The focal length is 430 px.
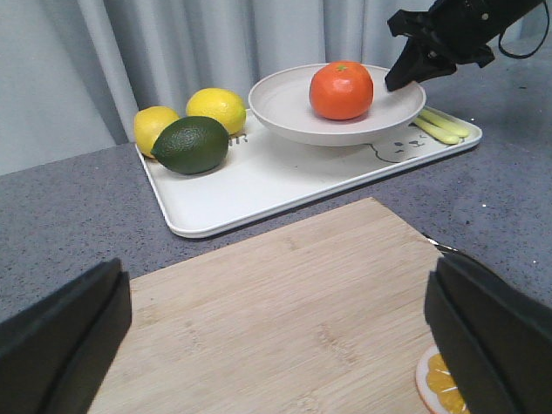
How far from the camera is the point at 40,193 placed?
50.1 centimetres

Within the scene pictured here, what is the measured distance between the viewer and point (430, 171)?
0.459 m

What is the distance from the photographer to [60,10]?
0.513 metres

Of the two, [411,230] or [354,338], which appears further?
[411,230]

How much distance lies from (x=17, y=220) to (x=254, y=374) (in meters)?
0.340

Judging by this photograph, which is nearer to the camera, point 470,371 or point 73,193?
point 470,371

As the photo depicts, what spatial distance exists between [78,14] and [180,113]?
0.183 meters

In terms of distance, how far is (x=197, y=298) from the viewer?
312mm

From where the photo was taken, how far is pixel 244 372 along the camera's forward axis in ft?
0.848

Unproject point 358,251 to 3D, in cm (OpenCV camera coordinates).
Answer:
(6.5, 3.5, 33.9)

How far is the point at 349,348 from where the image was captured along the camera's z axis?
266mm

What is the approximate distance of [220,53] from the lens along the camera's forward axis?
61.9 cm

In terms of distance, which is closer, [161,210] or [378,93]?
[161,210]

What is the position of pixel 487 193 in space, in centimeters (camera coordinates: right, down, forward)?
(20.3, -1.4, 41.2)

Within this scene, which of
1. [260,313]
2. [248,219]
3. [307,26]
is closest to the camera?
[260,313]

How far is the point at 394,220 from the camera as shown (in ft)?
1.200

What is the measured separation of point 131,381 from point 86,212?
0.246 metres

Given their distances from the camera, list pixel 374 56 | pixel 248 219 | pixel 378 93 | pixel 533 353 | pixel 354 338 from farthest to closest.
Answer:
pixel 374 56 → pixel 378 93 → pixel 248 219 → pixel 354 338 → pixel 533 353

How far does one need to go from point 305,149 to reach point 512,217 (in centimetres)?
24.0

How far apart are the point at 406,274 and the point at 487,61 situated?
0.316 m

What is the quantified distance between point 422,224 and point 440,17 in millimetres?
218

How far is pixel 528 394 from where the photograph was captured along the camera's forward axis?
0.068 metres

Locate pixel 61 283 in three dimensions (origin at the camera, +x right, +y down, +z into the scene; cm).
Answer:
(-18.0, 6.4, 36.5)
